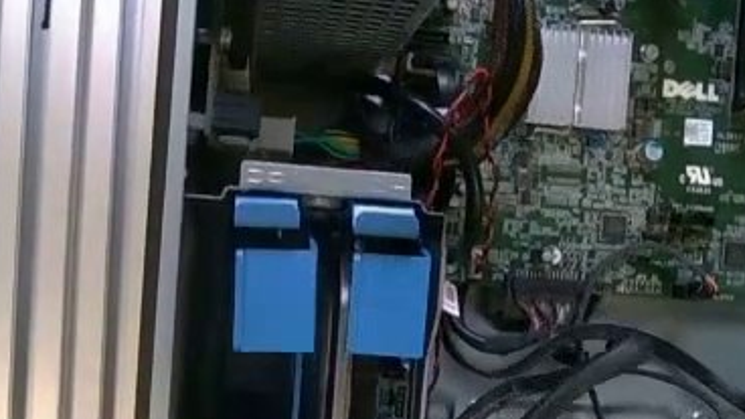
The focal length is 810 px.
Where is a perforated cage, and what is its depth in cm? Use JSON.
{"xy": [328, 17], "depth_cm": 24.5}
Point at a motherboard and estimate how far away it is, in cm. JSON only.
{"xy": [743, 162], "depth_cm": 35.5}
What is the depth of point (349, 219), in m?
0.206
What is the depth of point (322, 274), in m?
0.215
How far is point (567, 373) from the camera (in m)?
0.345
